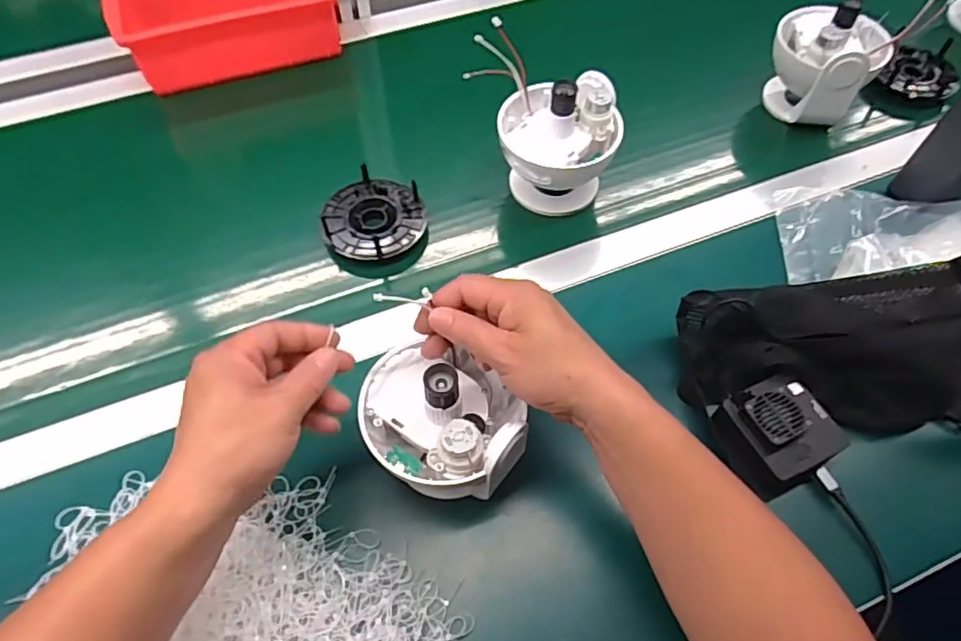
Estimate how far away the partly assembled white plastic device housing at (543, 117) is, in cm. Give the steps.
Edge pixels: (462, 76), (613, 158)
Actual size ≈ 17.1 cm
Apparent size = √((613 − 462)² + (158 − 76)²) = 172 px
Focal length ≈ 590 px
Distance = focal length × actual size ÷ apparent size = 590 × 17.1 ÷ 172 = 58.7 cm
